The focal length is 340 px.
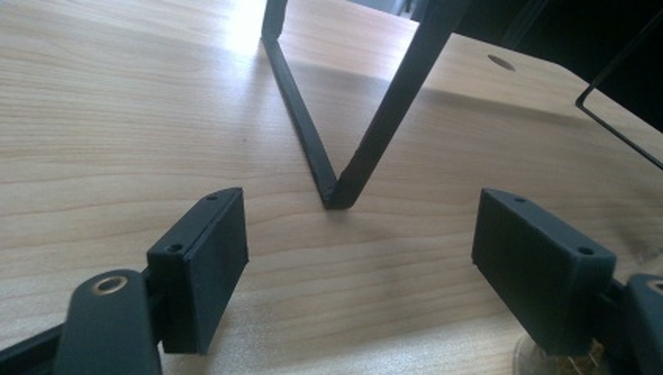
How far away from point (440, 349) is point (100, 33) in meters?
0.257

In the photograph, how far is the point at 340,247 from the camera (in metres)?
0.154

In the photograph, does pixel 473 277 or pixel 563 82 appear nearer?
pixel 473 277

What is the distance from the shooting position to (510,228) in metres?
0.087

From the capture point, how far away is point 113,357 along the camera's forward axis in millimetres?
46

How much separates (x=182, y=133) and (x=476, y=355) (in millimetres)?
169

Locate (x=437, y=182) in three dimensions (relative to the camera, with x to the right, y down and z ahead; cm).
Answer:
(6.8, -0.4, 21.8)

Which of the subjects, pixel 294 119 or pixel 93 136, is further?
pixel 294 119

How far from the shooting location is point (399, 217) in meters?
0.182

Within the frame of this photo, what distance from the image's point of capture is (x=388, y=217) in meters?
0.179

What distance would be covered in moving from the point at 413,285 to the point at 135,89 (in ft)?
0.577

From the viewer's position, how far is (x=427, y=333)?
13.8 cm

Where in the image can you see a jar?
[540,360]

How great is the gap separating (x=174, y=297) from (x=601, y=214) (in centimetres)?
31.2

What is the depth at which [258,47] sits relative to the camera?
0.884 feet

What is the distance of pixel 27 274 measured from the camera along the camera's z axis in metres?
0.105

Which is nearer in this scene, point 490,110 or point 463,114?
point 463,114

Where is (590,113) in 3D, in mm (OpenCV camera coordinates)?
(360, -103, 467)
